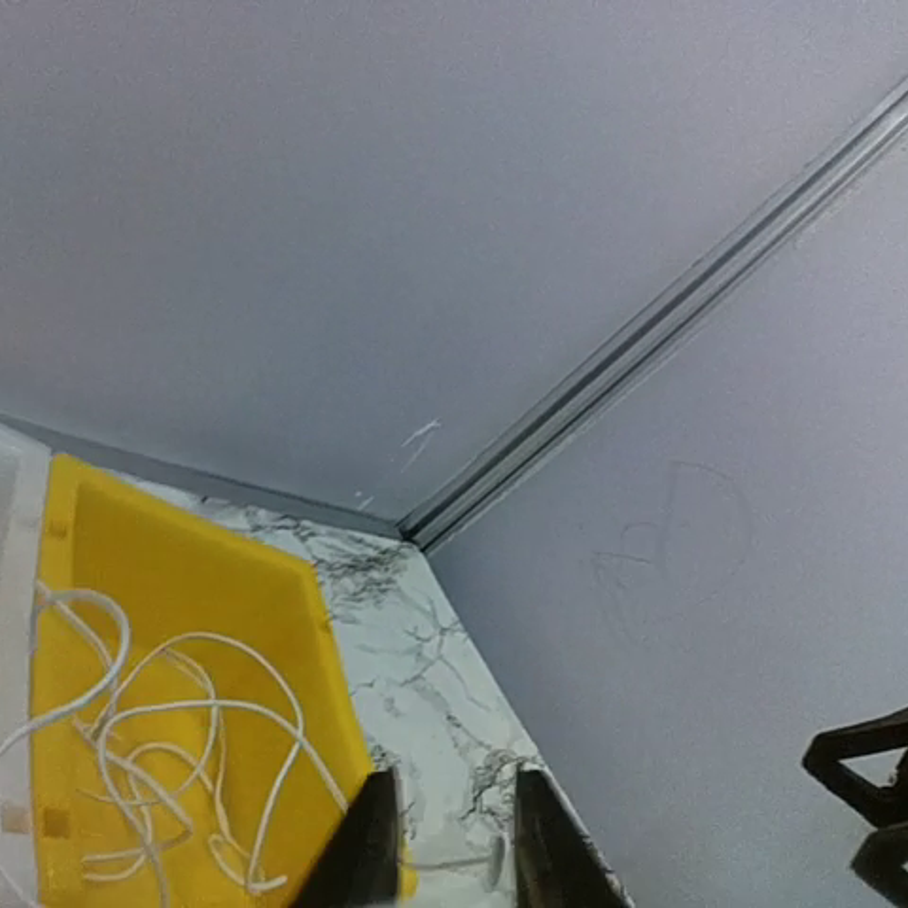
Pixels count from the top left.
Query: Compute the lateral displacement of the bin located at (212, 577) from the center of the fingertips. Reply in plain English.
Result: I need to move sideways to line up with the bin located at (212, 577), and the move is 94 mm to the left.
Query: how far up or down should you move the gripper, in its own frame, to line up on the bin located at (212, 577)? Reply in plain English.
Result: The gripper's vertical error to the bin located at (212, 577), expressed in its own frame, is 51 mm down.
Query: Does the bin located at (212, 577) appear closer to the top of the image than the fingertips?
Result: Yes.
